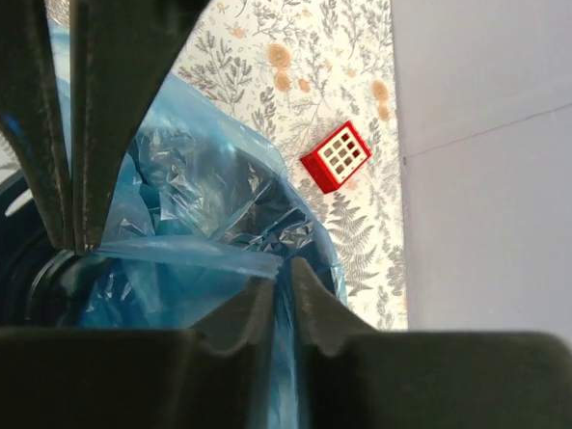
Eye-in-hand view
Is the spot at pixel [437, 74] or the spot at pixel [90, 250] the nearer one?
The spot at pixel [90, 250].
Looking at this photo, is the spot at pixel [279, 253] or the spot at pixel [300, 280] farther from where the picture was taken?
The spot at pixel [279, 253].
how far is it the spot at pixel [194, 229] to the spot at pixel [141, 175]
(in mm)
38mm.
